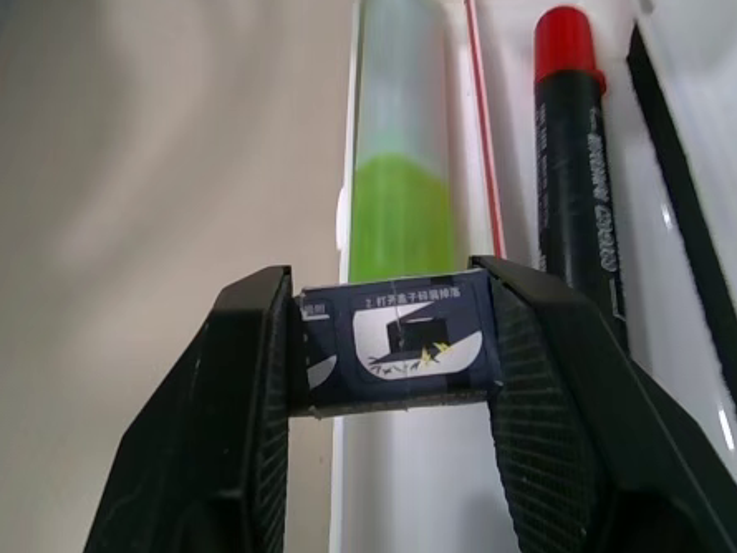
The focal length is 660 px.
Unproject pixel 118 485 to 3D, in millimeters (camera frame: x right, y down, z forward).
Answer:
(-24, 20, 61)

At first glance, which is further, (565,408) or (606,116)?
(606,116)

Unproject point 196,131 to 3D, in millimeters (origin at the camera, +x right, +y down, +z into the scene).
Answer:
(-56, -47, 206)

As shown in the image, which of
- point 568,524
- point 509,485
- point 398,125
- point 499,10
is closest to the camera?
point 568,524

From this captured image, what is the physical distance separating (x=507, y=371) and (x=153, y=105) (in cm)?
17.3

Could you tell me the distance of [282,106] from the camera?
20.8cm

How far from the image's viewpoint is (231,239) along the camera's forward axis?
18.4 centimetres

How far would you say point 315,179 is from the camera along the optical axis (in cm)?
19.2

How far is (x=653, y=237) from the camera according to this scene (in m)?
0.165

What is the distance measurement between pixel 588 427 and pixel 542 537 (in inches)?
0.71

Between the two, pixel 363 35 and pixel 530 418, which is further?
pixel 363 35

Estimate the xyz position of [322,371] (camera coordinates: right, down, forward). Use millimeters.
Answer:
(-6, 13, 90)

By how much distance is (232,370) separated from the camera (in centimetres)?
7.0

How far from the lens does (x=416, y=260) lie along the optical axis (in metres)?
0.150

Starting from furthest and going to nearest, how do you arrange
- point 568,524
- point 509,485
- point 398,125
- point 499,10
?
point 499,10 → point 398,125 → point 509,485 → point 568,524

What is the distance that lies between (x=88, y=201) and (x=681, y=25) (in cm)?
17.5

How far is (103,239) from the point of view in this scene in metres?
0.189

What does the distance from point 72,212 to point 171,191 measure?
32 mm

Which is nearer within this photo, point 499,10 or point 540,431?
point 540,431

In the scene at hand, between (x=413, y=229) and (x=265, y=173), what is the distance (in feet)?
0.203

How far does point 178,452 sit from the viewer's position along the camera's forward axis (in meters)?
0.062

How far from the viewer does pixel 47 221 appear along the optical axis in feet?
0.642
